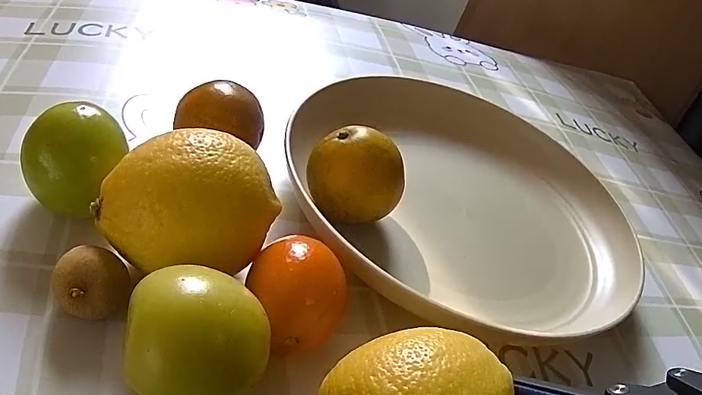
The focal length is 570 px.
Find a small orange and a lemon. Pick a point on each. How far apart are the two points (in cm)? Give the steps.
Small orange: at (297, 278), depth ≈ 18.6 cm
Lemon: at (191, 196), depth ≈ 17.2 cm
Offset in the image plane ≈ 4.2 cm
Depth offset = 18.6 - 17.2 = 1.4 cm
Straight-line distance = sqrt(offset in the image plane^2 + depth offset^2) = sqrt(4.2^2 + 1.4^2) = 4.4 cm
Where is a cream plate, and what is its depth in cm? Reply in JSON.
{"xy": [504, 234], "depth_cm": 29.5}
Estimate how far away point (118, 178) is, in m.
0.17
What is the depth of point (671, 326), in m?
0.30
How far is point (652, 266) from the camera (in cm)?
34.0
